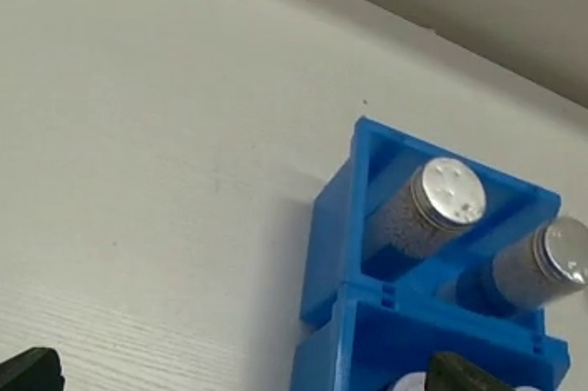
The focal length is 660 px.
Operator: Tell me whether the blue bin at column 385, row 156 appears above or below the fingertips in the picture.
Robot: above
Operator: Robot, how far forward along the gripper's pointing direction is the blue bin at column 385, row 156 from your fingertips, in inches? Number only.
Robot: 14.2
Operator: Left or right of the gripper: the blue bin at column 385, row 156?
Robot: right
